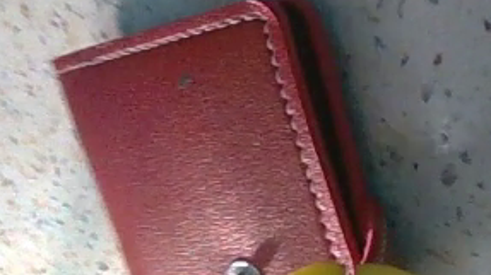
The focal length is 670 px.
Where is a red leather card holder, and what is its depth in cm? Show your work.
Location: (211, 118)
Edges: (181, 21), (257, 269)
Apparent span = √((257 - 181)² + (269 - 21)²) = 259 px
True span ≈ 5.1 cm
Depth = focal length × true span / apparent span = 670 × 5.1 / 259 = 13.2 cm
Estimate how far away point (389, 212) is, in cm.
13.4
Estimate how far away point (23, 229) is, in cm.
21.9
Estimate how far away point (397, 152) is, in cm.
12.9
